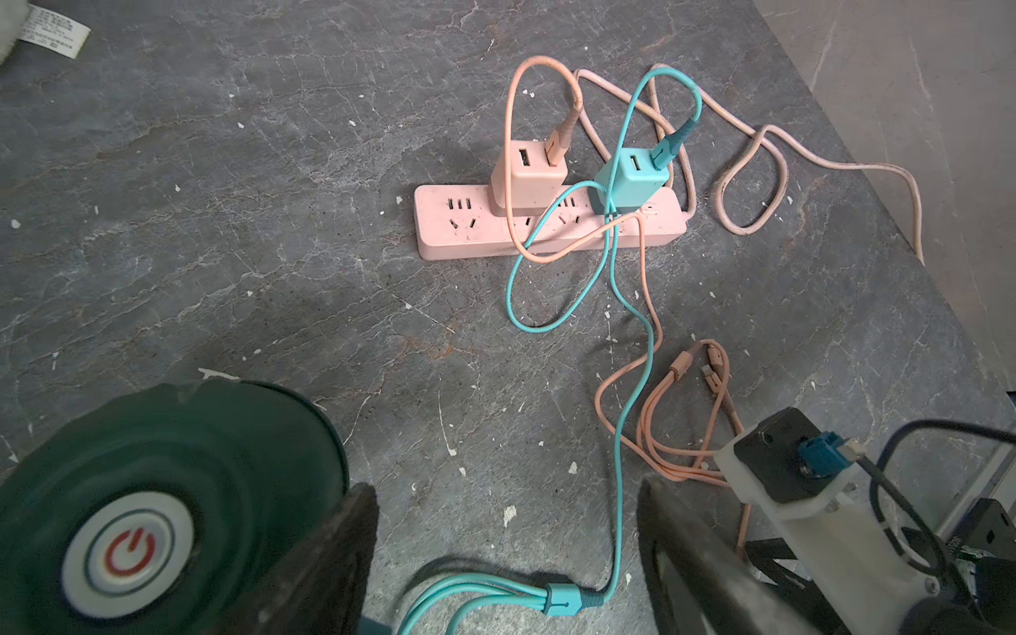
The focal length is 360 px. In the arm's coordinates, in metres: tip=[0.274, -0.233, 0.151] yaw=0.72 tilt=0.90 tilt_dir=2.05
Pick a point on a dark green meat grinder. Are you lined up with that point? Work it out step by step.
Dark green meat grinder: at (165, 495)
Going straight down, the gripper lands at: (440, 479)
Offset right in the picture: about -0.089 m
Offset up in the picture: about 0.002 m
Picture right, in the arm's axes = (cos(yaw), sin(yaw)) = (cos(0.72), sin(0.72)) = (0.752, 0.659)
Picture up, in the arm's axes = (-sin(yaw), cos(yaw)) = (-0.659, 0.752)
Move = offset right * picture right + offset up * picture up = -0.089 * (0.752, 0.659) + 0.002 * (-0.659, 0.752) = (-0.068, -0.057) m
New position = tip + move = (0.274, -0.233) + (-0.068, -0.057) = (0.206, -0.290) m
Length of the move = sqrt((-0.068)^2 + (-0.057)^2) = 0.089 m
Lined up (within 0.02 m)? 0.089 >= 0.02, so no
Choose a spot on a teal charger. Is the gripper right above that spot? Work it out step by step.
Teal charger: at (633, 177)
Going straight down, the gripper lands at: (440, 479)
Offset right in the picture: about 0.108 m
Offset up in the picture: about 0.179 m
Picture right, in the arm's axes = (cos(yaw), sin(yaw)) = (cos(0.72), sin(0.72)) = (0.752, 0.659)
Picture up, in the arm's axes = (-sin(yaw), cos(yaw)) = (-0.659, 0.752)
Move = offset right * picture right + offset up * picture up = 0.108 * (0.752, 0.659) + 0.179 * (-0.659, 0.752) = (-0.037, 0.206) m
New position = tip + move = (0.274, -0.233) + (-0.037, 0.206) = (0.237, -0.027) m
Length of the move = sqrt((-0.037)^2 + 0.206^2) = 0.209 m
Lined up (within 0.02 m)? 0.209 >= 0.02, so no
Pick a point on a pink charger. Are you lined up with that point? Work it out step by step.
Pink charger: at (527, 177)
Going straight down, the gripper lands at: (440, 479)
Offset right in the picture: about 0.031 m
Offset up in the picture: about 0.161 m
Picture right, in the arm's axes = (cos(yaw), sin(yaw)) = (cos(0.72), sin(0.72)) = (0.752, 0.659)
Picture up, in the arm's axes = (-sin(yaw), cos(yaw)) = (-0.659, 0.752)
Move = offset right * picture right + offset up * picture up = 0.031 * (0.752, 0.659) + 0.161 * (-0.659, 0.752) = (-0.083, 0.142) m
New position = tip + move = (0.274, -0.233) + (-0.083, 0.142) = (0.191, -0.091) m
Length of the move = sqrt((-0.083)^2 + 0.142^2) = 0.164 m
Lined up (within 0.02 m)? 0.164 >= 0.02, so no
